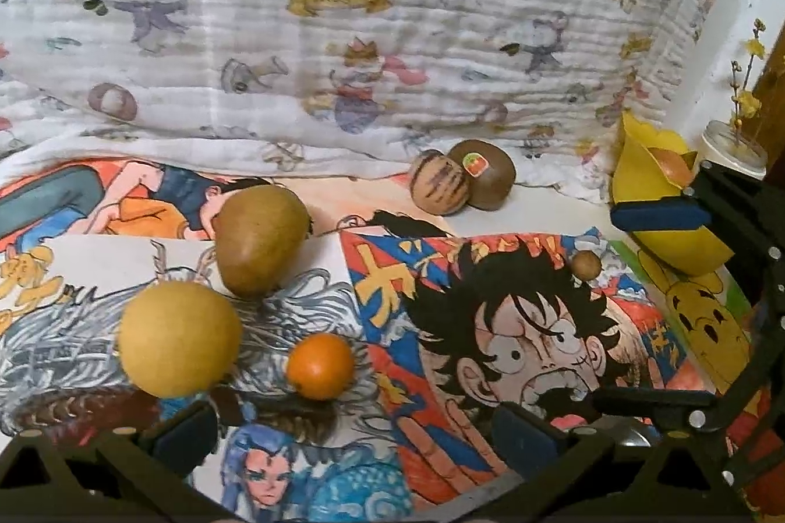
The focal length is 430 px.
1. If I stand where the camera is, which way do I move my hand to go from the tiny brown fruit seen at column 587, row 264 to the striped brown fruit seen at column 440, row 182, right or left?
left
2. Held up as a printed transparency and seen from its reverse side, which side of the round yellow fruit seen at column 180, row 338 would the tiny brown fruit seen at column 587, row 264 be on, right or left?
left
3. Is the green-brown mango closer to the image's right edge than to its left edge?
no
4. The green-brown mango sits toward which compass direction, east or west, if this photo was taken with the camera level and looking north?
west
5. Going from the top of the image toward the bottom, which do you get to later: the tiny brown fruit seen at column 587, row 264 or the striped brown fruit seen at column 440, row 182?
the tiny brown fruit
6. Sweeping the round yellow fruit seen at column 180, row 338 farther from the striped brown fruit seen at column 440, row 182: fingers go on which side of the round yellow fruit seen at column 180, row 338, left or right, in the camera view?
right
